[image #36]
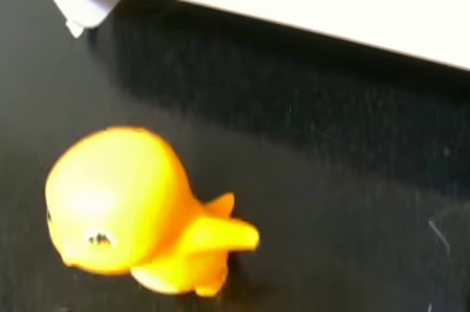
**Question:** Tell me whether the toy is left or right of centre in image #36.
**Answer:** left

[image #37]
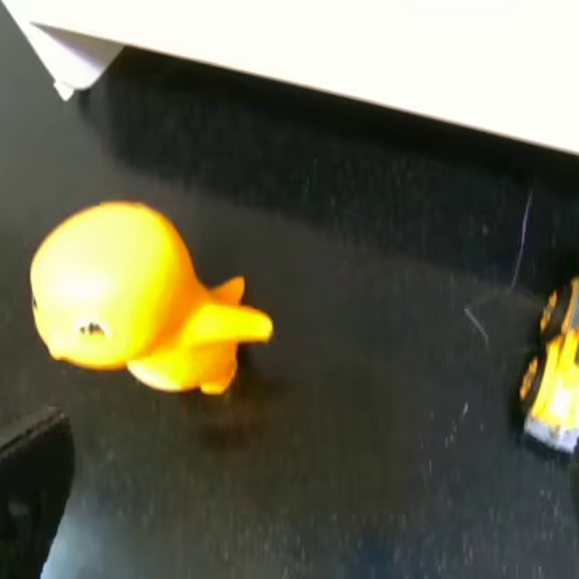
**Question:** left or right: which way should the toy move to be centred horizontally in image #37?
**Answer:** right

